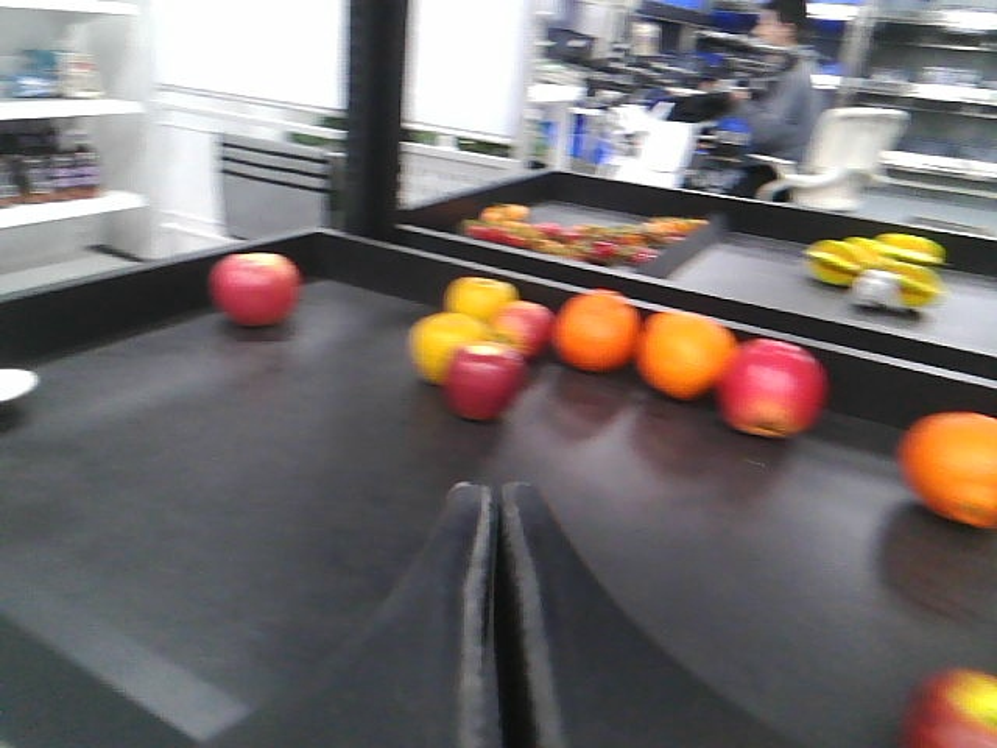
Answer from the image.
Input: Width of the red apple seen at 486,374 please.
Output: Approx. 2.8 inches.
